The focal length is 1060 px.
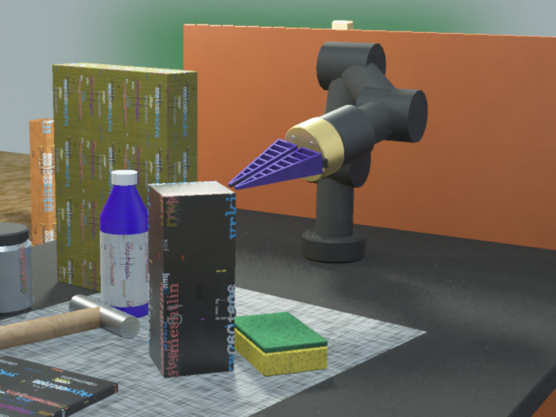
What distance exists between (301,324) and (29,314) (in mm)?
345

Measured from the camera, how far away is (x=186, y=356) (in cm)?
106.1

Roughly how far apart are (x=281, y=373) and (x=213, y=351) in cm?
7.3

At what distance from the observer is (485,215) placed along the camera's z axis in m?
1.682

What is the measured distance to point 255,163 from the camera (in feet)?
4.375

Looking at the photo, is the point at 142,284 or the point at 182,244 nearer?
the point at 182,244

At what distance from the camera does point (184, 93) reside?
1261 millimetres

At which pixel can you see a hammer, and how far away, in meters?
(29,332), 1.139 meters

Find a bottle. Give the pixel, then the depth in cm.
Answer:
(124,248), 123.1 cm

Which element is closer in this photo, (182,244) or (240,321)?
(182,244)

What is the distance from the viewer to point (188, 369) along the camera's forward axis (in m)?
1.065

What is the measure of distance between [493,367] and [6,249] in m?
0.570

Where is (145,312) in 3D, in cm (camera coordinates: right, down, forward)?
(-15.8, 12.4, 126.1)

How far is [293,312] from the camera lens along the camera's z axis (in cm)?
128.8

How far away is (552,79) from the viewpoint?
1.595 metres

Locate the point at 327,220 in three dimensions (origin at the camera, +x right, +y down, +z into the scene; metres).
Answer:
(0.071, 0.017, 1.533)

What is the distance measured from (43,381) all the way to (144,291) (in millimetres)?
256

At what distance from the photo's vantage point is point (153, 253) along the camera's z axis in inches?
42.38
